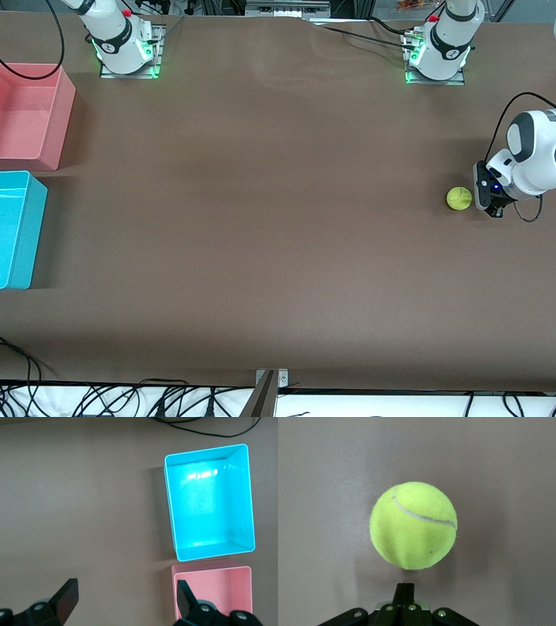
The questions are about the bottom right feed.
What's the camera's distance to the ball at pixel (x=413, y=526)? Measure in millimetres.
Roughly 121mm.
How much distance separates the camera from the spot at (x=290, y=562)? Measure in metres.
Roughly 0.154m.
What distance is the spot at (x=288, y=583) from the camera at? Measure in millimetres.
Roughly 155mm.
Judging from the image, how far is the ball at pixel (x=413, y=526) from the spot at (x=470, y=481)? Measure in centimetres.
Roughly 7.6cm.
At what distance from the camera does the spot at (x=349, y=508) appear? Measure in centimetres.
Roughly 15.5cm.
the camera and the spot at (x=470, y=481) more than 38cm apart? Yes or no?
No.
